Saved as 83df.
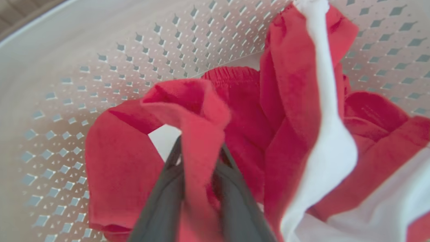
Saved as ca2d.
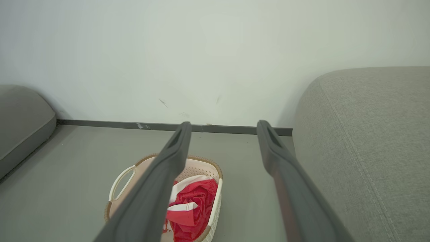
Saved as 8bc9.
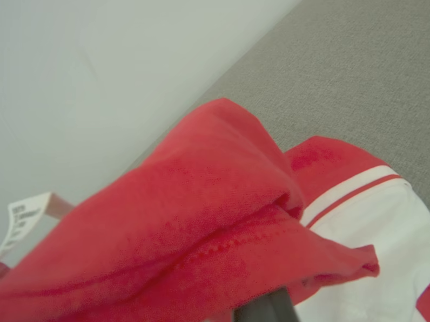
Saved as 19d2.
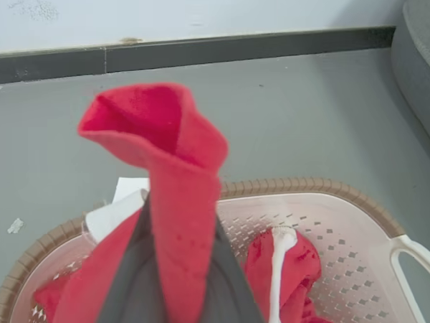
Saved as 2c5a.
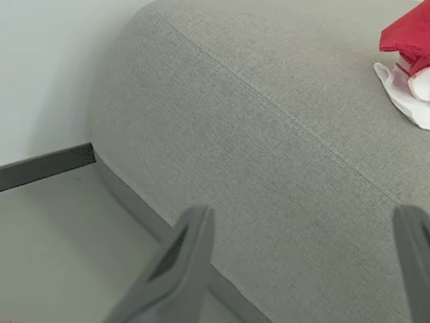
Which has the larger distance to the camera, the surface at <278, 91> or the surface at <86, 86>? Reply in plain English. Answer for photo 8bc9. When the surface at <278, 91> and the surface at <86, 86> are compared by camera distance, the farther is the surface at <86, 86>.
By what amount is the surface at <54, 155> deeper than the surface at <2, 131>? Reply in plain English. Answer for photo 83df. Along the depth axis, the surface at <54, 155> lies beyond the surface at <2, 131> by 0.04m.
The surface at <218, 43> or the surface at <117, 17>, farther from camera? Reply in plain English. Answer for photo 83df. Between the surface at <218, 43> and the surface at <117, 17>, the greater distance from the camera belongs to the surface at <218, 43>.
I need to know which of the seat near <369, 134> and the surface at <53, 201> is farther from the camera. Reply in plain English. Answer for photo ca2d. Of the seat near <369, 134> and the surface at <53, 201>, the more distant from the viewpoint is the surface at <53, 201>.
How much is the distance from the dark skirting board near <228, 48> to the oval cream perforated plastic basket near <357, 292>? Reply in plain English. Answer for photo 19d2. The distance from the dark skirting board near <228, 48> to the oval cream perforated plastic basket near <357, 292> is 0.34m.
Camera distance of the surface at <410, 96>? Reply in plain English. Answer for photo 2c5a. The estimated depth of the surface at <410, 96> from the camera is 0.51m.
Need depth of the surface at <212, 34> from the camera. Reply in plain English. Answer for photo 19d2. The distance between the lens and the surface at <212, 34> is 0.47m.
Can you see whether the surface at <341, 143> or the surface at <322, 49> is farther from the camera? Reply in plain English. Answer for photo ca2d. Comparing the surface at <341, 143> with the surface at <322, 49>, the object at greater depth is the surface at <322, 49>.
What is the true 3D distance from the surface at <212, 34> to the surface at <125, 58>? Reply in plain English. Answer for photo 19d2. The distance from the surface at <212, 34> to the surface at <125, 58> is 0.12m.
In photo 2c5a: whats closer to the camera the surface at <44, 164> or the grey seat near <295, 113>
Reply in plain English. In the comparison between the surface at <44, 164> and the grey seat near <295, 113>, the closer to the camera is the grey seat near <295, 113>.
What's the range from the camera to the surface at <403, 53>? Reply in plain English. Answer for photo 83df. The surface at <403, 53> is at a depth of 0.13m.
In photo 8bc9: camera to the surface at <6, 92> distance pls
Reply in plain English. The distance between the camera and the surface at <6, 92> comes out to 0.31m.
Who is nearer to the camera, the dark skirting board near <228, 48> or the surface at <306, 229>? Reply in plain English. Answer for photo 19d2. Looking at the dark skirting board near <228, 48> and the surface at <306, 229>, the camera sits closer to the surface at <306, 229>.
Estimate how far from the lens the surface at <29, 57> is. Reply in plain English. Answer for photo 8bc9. From the lens, the surface at <29, 57> is about 0.31m away.
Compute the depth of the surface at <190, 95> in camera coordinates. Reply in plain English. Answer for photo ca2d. In camera coordinates, the surface at <190, 95> has a depth of 0.66m.
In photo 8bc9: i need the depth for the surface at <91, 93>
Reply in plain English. The distance between the lens and the surface at <91, 93> is 0.38m.
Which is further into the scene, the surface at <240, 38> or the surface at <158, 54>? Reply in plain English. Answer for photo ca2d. Checking the surface at <240, 38> against the surface at <158, 54>, the farther from the camera turns out to be the surface at <158, 54>.
